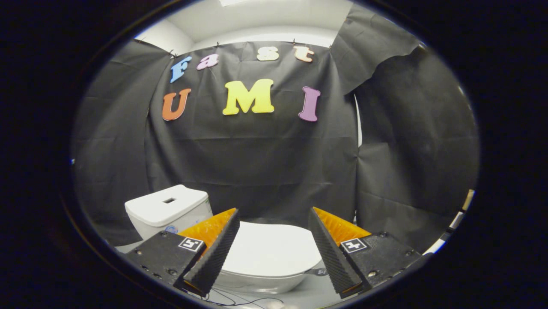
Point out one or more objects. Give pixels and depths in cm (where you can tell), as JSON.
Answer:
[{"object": "cistern", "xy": [167, 208], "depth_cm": 31.4}, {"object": "white toilet lid", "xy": [272, 249]}]

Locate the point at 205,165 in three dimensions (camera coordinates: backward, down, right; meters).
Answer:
(-0.997, 0.086, -0.579)

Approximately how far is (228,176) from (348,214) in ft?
3.304

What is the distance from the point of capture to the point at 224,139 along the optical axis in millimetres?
978

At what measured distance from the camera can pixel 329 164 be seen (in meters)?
1.010

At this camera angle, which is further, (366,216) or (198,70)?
(198,70)

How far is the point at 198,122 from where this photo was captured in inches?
36.98

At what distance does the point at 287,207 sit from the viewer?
1072mm

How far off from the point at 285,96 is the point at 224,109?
0.481 m

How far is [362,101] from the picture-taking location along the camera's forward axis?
0.746 metres

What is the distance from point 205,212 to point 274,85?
1.046 metres

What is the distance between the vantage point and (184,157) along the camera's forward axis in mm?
972

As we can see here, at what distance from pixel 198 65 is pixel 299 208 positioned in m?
1.780

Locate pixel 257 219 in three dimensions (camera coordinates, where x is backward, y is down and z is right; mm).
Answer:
(-1075, 622, -181)

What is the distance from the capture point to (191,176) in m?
0.998

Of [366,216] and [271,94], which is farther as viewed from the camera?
[271,94]

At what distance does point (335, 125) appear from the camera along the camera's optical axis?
37.68 inches
